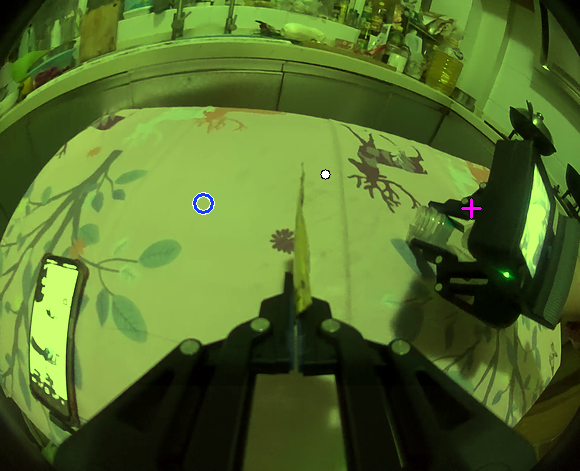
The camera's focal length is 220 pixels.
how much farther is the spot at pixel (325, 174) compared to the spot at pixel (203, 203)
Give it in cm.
Roughly 6.0 centimeters.
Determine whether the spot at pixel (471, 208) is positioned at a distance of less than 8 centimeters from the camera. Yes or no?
no
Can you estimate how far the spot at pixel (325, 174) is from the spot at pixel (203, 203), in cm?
Roughly 14.9 centimeters.
